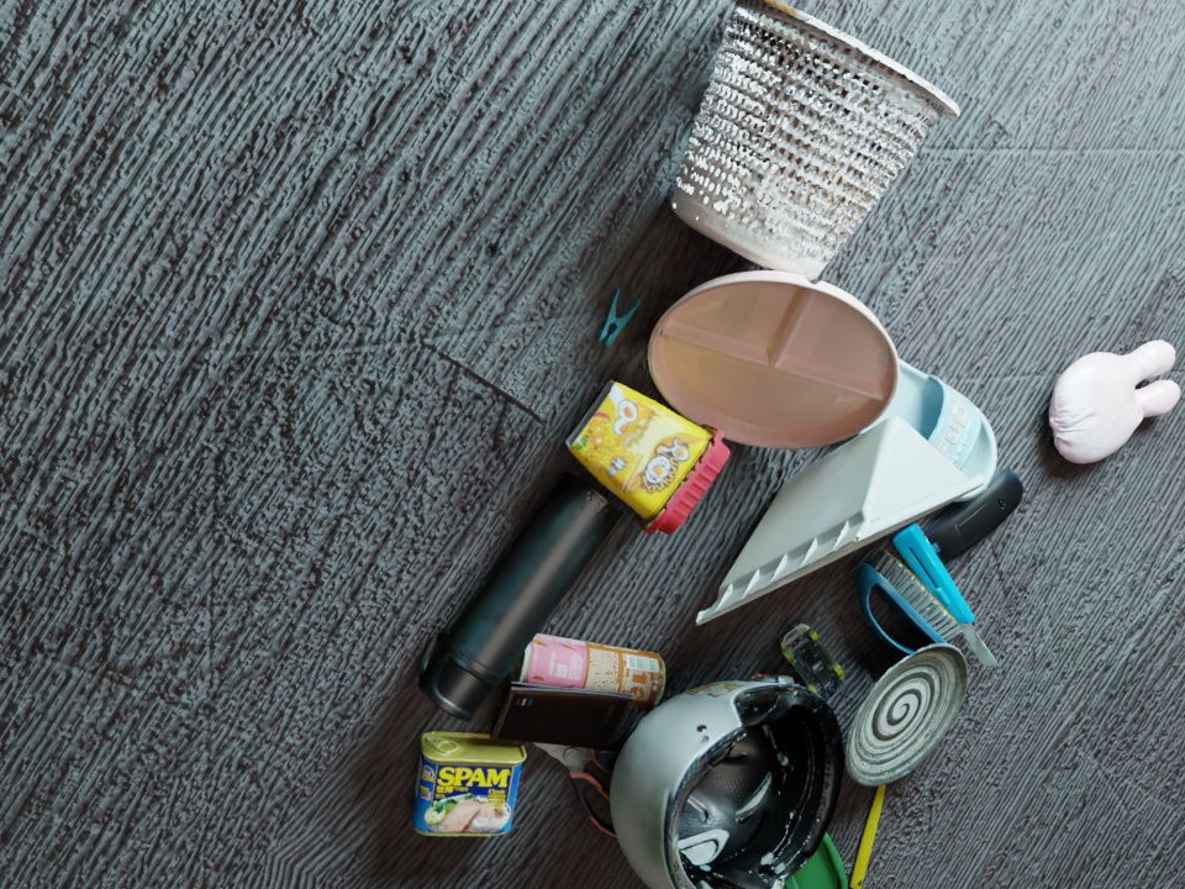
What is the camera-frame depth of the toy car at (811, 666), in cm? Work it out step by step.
Opposite edges: (788, 630), (835, 693)
Real size across the line of sight ≈ 8.3 cm
Size in the image = √((835 − 788)² + (693 − 630)²) = 79 px
Focal length ≈ 1130 px
Depth = focal length × real size ÷ size in the image = 1130 × 8.3 ÷ 79 = 118.7 cm
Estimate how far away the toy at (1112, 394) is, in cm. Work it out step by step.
Opposite edges: (1050, 400), (1178, 400)
Real size across the line of sight ≈ 13.9 cm
Size in the image = 1178 − 1050 = 128 px
Depth = focal length × real size ÷ size in the image = 1130 × 13.9 ÷ 128 = 122.7 cm
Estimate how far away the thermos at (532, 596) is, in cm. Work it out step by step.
Opposite edges: (601, 491), (435, 703)
Real size across the line of sight ≈ 25.3 cm
Size in the image = √((601 − 435)² + (703 − 491)²) = 269 px
Depth = focal length × real size ÷ size in the image = 1130 × 25.3 ÷ 269 = 106.3 cm
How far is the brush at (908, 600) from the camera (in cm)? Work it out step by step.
Opposite edges: (874, 551), (955, 642)
Real size across the line of sight ≈ 12.9 cm
Size in the image = √((955 − 874)² + (642 − 551)²) = 122 px
Depth = focal length × real size ÷ size in the image = 1130 × 12.9 ÷ 122 = 119.5 cm
